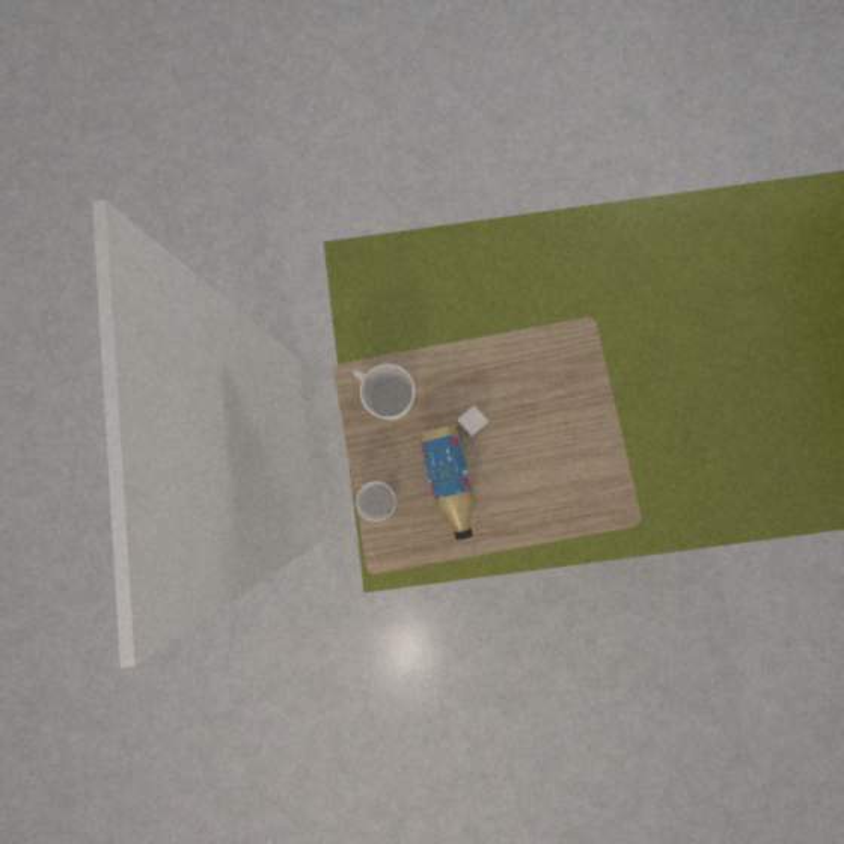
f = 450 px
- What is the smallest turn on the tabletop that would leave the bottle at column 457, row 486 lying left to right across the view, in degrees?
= 76
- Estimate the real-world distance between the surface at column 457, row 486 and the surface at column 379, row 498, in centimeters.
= 15.1
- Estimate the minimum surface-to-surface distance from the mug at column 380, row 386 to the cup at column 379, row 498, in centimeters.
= 10.6
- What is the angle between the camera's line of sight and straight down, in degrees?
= 6
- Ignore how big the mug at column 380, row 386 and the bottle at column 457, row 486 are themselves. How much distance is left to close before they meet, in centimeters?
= 4.3
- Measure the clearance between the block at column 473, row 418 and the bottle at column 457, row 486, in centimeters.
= 0.8
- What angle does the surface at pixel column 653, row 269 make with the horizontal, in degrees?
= 0
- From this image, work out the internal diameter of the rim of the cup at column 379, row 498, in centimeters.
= 6.3
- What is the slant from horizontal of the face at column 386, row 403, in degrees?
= 0
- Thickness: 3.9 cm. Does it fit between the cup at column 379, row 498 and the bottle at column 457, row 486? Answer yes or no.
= yes
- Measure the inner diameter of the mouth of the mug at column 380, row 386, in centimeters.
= 8.5
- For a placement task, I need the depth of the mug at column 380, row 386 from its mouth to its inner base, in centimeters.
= 7.5
